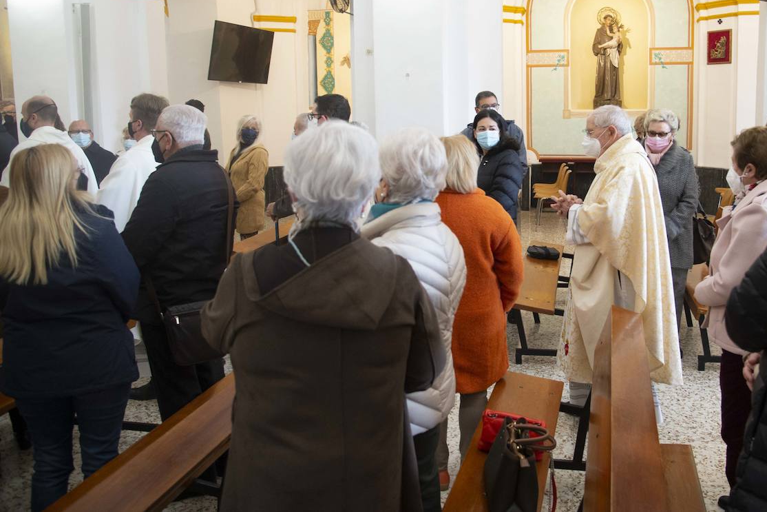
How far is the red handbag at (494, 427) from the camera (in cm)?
241.4
